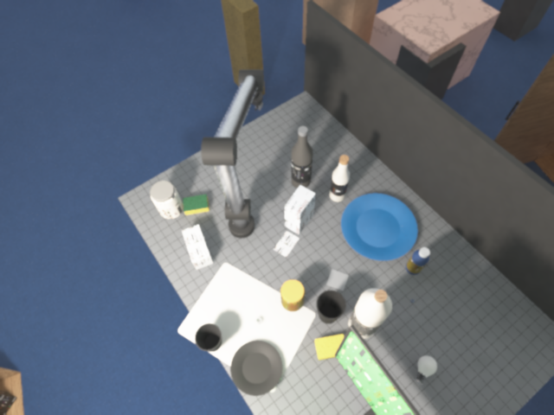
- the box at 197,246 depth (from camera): 1.37 meters.
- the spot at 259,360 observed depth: 1.25 meters.
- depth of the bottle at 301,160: 1.39 meters.
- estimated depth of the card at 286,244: 1.44 meters.
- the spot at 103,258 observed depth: 2.21 meters.
